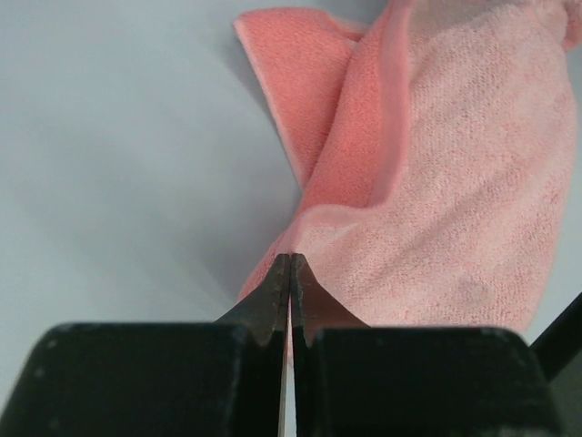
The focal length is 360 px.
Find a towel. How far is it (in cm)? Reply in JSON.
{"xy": [425, 122], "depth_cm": 19.0}
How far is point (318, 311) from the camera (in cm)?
8.7
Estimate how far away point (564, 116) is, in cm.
19.9
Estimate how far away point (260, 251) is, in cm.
23.0
